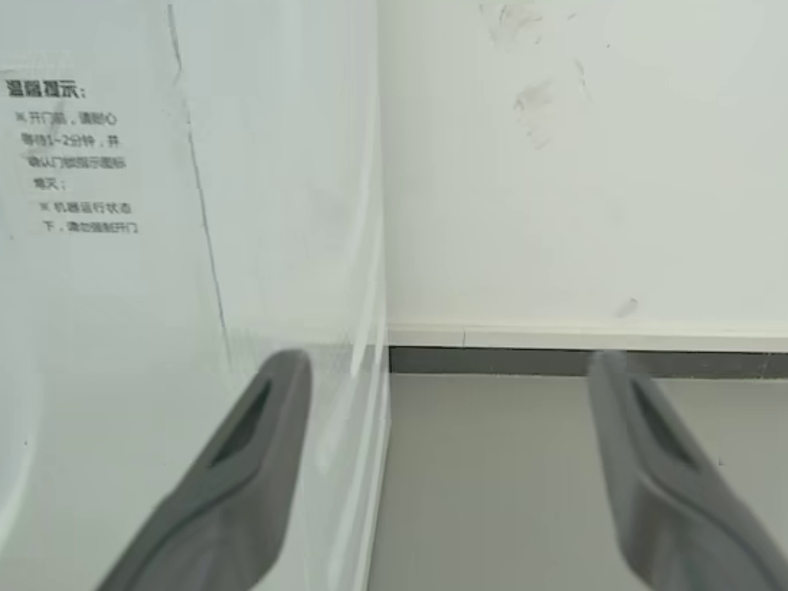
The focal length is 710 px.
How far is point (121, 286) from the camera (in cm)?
23.2
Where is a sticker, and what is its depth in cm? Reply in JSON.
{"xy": [74, 175], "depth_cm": 21.2}
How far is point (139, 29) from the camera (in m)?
0.191
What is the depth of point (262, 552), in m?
0.088
